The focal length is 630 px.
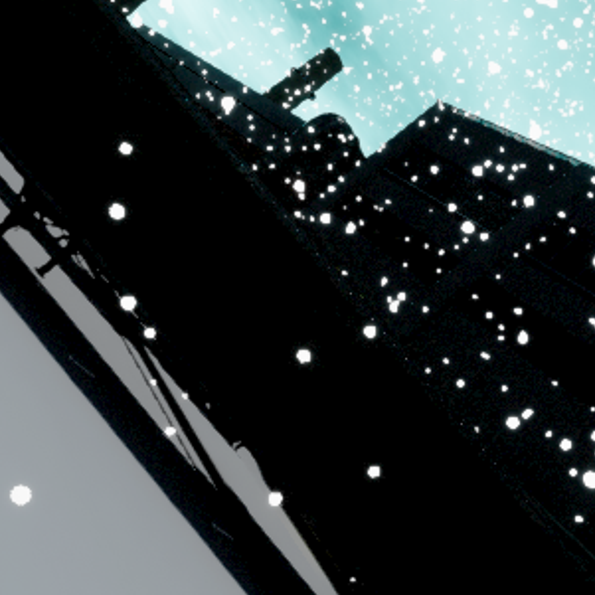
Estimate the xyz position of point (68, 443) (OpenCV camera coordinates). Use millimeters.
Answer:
(-2709, 1774, 7753)

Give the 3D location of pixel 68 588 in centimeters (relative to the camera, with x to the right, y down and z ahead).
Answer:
(-188, 242, 530)

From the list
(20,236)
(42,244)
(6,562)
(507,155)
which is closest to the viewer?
(6,562)

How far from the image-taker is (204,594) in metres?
7.78

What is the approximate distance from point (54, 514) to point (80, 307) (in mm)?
8805

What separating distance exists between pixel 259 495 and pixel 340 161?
18.1 metres

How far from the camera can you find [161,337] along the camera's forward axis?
986 centimetres

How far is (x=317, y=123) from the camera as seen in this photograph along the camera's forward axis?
94.6 feet

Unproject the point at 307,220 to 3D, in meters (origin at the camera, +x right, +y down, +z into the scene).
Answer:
(0.52, -3.14, 26.62)

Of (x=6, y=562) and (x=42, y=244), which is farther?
(x=42, y=244)

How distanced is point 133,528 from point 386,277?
16.6 metres

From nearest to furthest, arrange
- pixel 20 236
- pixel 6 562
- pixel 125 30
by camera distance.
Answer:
1. pixel 6 562
2. pixel 125 30
3. pixel 20 236

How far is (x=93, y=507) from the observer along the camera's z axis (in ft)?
22.9

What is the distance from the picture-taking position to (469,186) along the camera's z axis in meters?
24.2

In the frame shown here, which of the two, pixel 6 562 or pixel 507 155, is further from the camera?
pixel 507 155

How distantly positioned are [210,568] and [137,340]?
8.35 meters

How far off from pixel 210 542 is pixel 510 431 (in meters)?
10.5

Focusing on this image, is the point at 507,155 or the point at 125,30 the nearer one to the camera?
the point at 125,30

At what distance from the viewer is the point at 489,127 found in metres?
25.6

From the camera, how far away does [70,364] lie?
10333mm

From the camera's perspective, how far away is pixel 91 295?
54.9 ft

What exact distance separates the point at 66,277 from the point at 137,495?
8387mm

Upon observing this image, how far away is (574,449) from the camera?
16.0 metres
